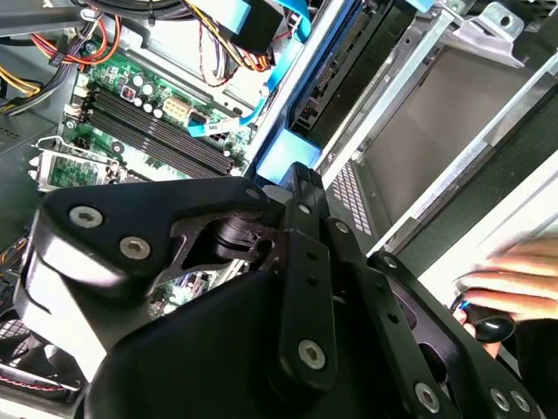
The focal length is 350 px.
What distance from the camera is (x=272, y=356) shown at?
0.064m

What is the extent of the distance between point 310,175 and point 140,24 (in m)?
0.220

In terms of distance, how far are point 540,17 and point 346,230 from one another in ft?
0.335

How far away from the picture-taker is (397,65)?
14.5 cm

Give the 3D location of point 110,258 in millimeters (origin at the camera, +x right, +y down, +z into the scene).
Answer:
(-32, 10, 65)

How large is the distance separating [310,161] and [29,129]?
27.1 cm

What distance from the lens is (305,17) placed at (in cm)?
18.1

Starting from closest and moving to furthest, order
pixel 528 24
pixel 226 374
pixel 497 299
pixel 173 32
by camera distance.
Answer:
1. pixel 226 374
2. pixel 528 24
3. pixel 173 32
4. pixel 497 299

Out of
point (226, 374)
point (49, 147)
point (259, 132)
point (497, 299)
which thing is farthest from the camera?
point (497, 299)

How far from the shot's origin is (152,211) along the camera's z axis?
8.3 centimetres

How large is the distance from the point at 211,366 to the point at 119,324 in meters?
0.021

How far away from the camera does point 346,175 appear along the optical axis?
10.82 inches

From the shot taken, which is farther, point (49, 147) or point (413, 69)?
point (49, 147)

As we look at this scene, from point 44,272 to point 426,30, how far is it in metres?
0.149

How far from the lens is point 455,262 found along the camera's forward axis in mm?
386

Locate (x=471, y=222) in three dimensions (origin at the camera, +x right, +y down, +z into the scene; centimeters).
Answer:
(8.7, 0.6, 15.5)

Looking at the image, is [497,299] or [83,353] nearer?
[83,353]

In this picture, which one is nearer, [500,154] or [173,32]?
[500,154]

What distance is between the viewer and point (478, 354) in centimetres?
9.1

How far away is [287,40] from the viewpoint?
263 mm

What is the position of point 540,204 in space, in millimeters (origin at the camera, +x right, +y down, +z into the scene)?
(263, -3, 342)

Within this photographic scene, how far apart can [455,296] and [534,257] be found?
9.4 cm

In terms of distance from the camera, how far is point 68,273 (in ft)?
0.218
